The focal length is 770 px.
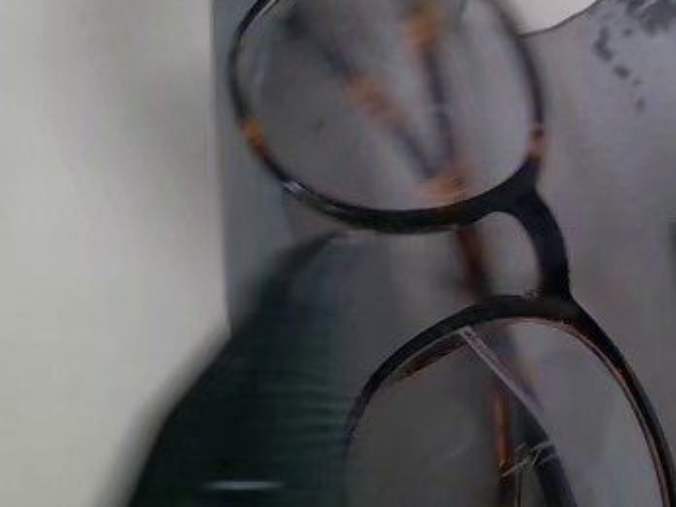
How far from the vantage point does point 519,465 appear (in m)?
0.127

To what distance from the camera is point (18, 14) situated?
0.584 ft

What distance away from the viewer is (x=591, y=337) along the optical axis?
0.438 ft

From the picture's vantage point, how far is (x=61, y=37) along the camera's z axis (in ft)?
0.570

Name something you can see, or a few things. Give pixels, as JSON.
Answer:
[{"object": "glasses", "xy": [453, 366]}]
